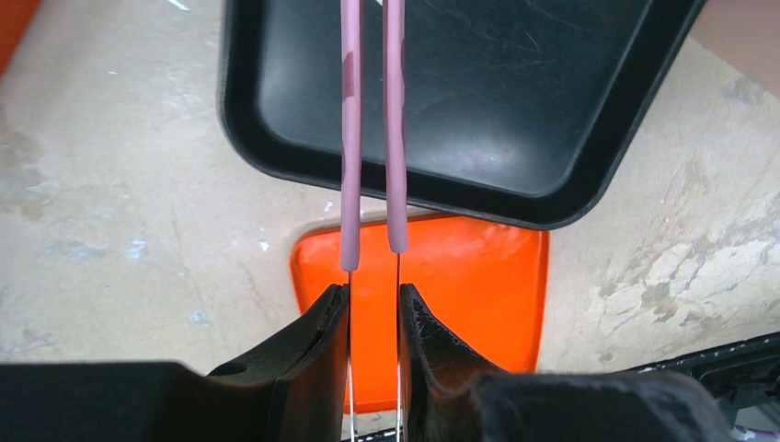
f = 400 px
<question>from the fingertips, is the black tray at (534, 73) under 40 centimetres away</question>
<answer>Yes.</answer>
